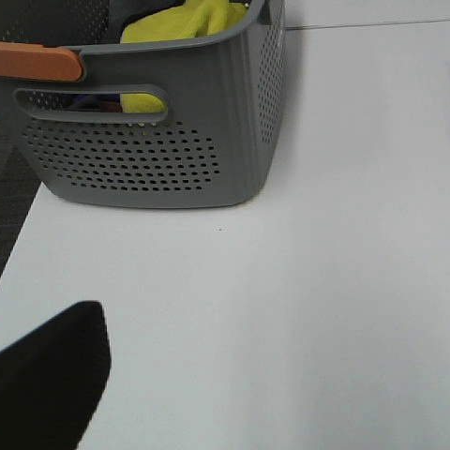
Query: how far in front of the tool tip is the orange handle @ [35, 58], along the approach
1: 24 cm
2: 36 cm
Result: 1
Query: how far in front of the tool tip is the yellow cloth @ [189, 22], along the approach
1: 131 cm
2: 89 cm
3: 41 cm
4: 61 cm
Result: 3
Query: Shift the hand to face the orange handle @ [35, 58]: how much over and up or down?
1: left 17 cm and up 5 cm
2: right 17 cm and down 5 cm
3: left 17 cm and down 5 cm
4: right 17 cm and up 5 cm
Result: 1
Query: In image terms, is the yellow cloth @ [189, 22] left of the end effector?
1: Yes
2: No
Result: 1
Query: From the gripper's perspective, how far above or below its aim is the yellow cloth @ [189, 22]?
1: down 8 cm
2: up 8 cm
Result: 2
